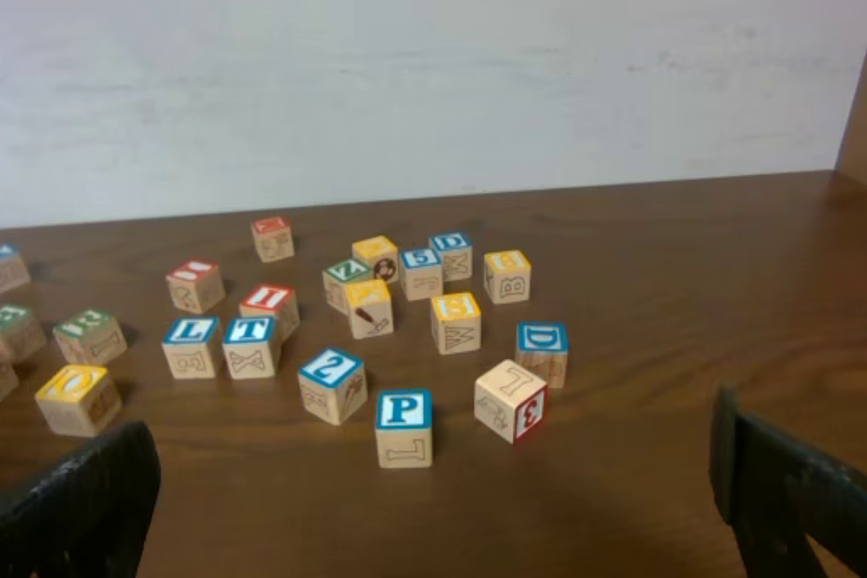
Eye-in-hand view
> For this photo, is the yellow-faced cube at (x=456, y=309) or the pale wooden cube at (x=80, y=400) closer to the camera? Answer in a sentence.
In the depth comparison of the yellow-faced cube at (x=456, y=309) and the pale wooden cube at (x=80, y=400), the closer one is the pale wooden cube.
> How wide is the yellow-faced cube at (x=456, y=309) where the fingers would close on it (meters)? Tell me briefly.
In reality, the yellow-faced cube at (x=456, y=309) is 0.032 m wide.
> The yellow-faced cube at (x=456, y=309) and the pale wooden cube at (x=80, y=400): distance (meters)? Answer in a sentence.
Measured in 3D, the distance from the yellow-faced cube at (x=456, y=309) to the pale wooden cube at (x=80, y=400) is 0.234 m.
